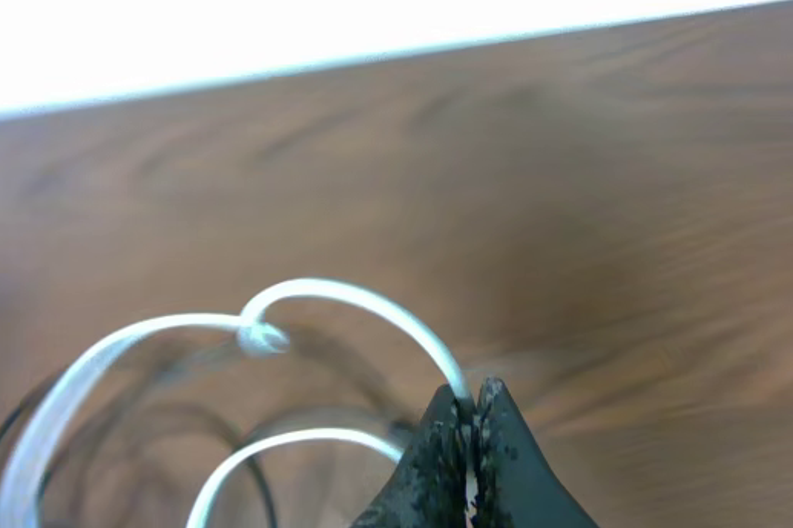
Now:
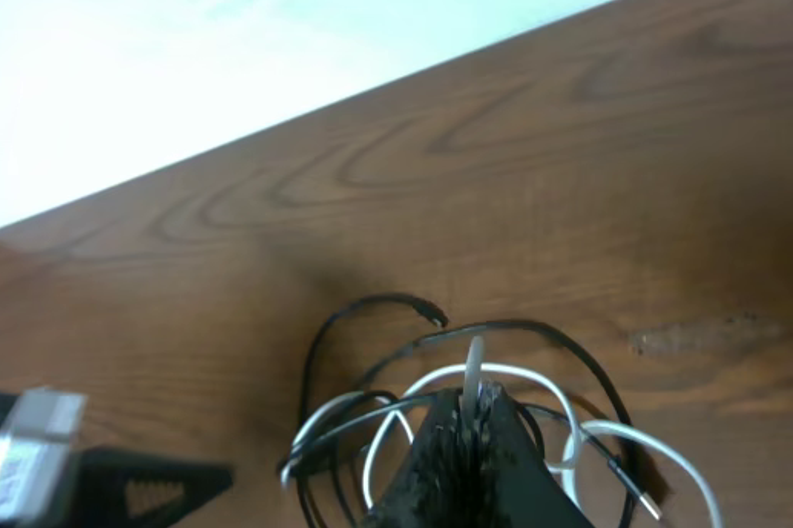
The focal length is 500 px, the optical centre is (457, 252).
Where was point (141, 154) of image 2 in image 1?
out of view
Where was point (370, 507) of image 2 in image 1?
on the gripper
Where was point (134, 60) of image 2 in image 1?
out of view
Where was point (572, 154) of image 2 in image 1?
[405, 186]
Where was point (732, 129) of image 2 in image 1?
[545, 179]
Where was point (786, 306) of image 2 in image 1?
[589, 336]
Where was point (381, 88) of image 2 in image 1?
[188, 87]
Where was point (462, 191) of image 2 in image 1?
[285, 212]
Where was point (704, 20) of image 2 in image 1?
[522, 81]
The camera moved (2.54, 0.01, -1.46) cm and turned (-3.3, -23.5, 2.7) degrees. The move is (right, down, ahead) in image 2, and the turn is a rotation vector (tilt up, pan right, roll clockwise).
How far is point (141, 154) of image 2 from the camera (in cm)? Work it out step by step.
Match in image 1: out of view, so can't triangulate
Depth by eye ~ 64.0 cm
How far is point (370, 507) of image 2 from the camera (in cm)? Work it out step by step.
Match in image 1: it moves with the camera, so can't triangulate
Depth by eye ~ 5.6 cm
